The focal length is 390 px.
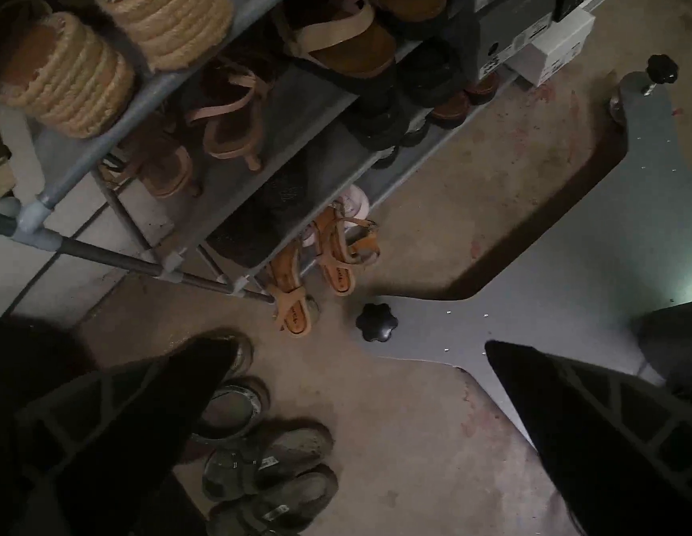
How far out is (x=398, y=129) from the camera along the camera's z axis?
0.519 meters

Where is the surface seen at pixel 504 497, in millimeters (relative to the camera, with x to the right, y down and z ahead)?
(263, 389, 619)

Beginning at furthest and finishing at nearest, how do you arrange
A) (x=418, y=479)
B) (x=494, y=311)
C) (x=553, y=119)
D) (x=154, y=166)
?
(x=553, y=119), (x=418, y=479), (x=494, y=311), (x=154, y=166)

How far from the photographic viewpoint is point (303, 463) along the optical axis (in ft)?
2.196

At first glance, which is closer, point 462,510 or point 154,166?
point 154,166

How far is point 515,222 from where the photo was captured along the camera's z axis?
699 millimetres

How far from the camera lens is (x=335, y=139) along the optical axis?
56.1 cm

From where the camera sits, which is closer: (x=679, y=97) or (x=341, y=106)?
(x=341, y=106)

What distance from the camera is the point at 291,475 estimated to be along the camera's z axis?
2.176 feet

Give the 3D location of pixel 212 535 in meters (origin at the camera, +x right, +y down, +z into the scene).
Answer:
(-0.240, 0.481, 0.658)

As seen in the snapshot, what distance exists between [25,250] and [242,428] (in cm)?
47.2

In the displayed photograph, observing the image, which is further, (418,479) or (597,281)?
(418,479)

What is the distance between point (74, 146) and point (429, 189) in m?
0.612

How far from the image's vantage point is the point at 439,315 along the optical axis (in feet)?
2.003

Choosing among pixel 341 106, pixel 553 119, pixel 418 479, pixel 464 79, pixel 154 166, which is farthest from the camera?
pixel 553 119

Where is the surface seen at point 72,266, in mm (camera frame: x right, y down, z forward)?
(-521, 1, 700)

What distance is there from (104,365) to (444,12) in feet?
2.937

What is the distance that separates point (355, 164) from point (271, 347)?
0.392m

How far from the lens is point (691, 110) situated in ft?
2.146

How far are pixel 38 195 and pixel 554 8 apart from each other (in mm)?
663

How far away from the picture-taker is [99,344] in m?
0.818

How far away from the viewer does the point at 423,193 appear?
0.743m

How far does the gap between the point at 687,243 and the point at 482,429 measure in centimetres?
46.4
